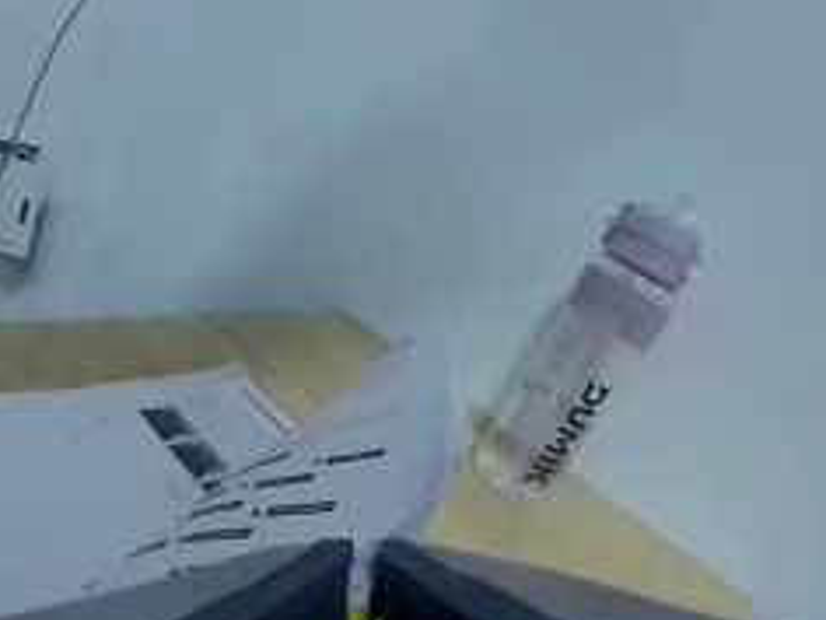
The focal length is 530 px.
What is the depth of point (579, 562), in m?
0.404
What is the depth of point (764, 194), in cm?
47.0
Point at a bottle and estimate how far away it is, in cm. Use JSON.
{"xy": [628, 285], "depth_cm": 40.9}
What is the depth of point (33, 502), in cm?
22.0
